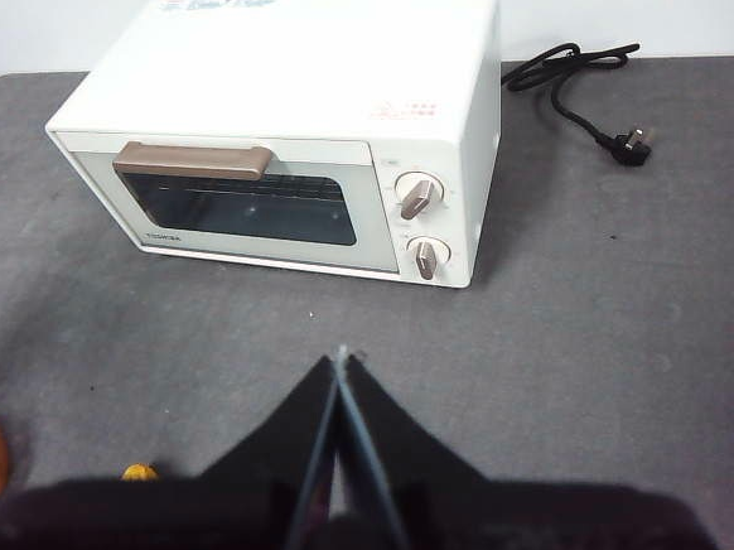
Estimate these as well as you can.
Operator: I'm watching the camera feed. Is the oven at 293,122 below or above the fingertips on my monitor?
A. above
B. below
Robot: A
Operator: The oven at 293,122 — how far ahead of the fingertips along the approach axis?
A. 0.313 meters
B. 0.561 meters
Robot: A
